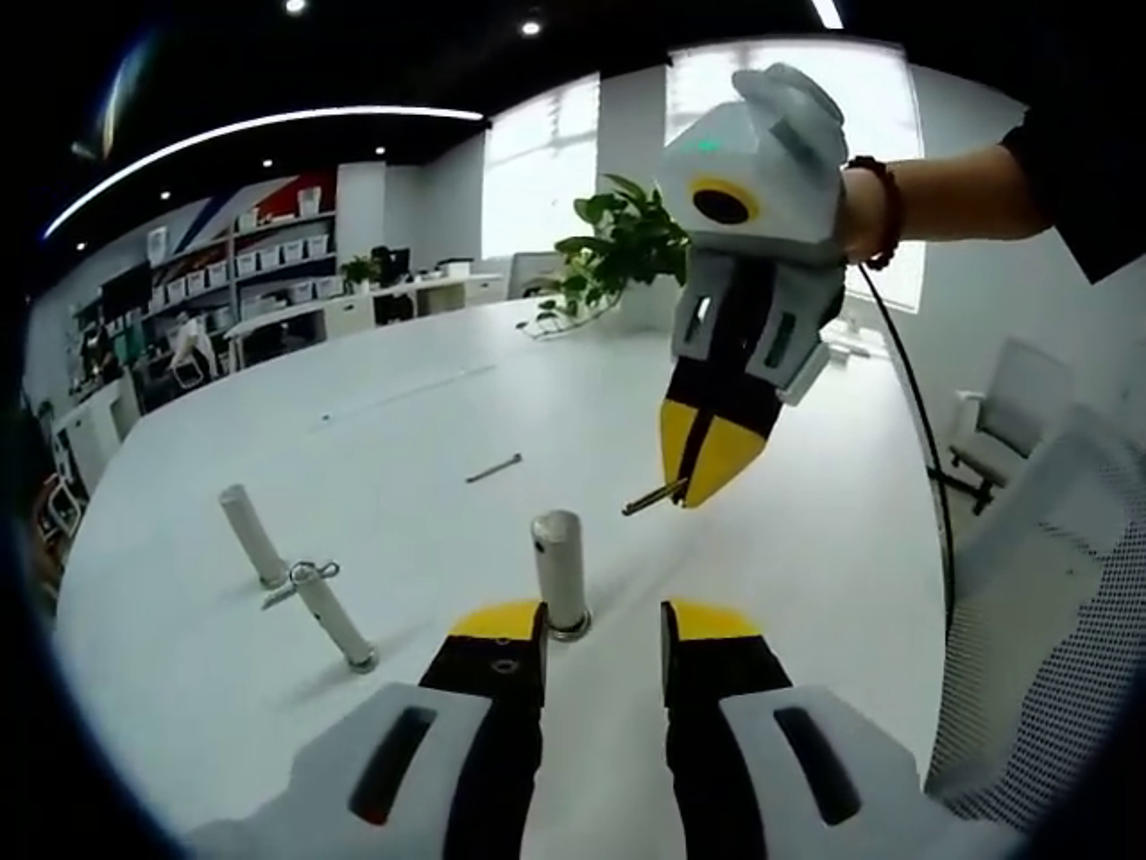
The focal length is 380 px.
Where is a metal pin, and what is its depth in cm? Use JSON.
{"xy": [559, 576], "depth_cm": 14.4}
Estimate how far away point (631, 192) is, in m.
0.696
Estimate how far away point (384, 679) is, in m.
0.126
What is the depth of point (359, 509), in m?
0.234
